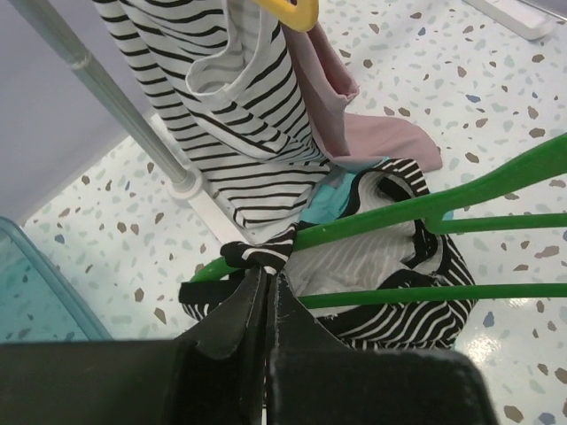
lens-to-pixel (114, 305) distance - 480 millimetres.
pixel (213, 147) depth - 507 millimetres.
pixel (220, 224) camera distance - 480 millimetres.
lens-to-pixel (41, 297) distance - 501 millimetres.
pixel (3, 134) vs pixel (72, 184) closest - Pixel (3, 134).
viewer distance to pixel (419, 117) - 518 millimetres.
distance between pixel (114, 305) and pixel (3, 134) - 285 millimetres.
